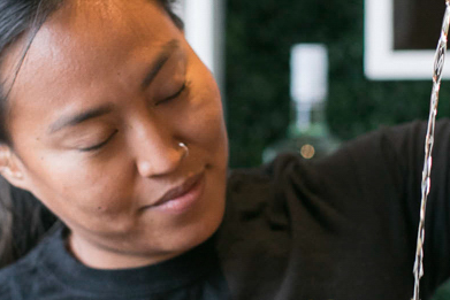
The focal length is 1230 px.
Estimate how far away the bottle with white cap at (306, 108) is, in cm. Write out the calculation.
Edge pixels: (306, 43), (306, 159)
Actual span ≈ 17.4 cm
Apparent span = 159 − 43 = 116 px
Distance = focal length × actual span ÷ apparent span = 1230 × 17.4 ÷ 116 = 184.5 cm
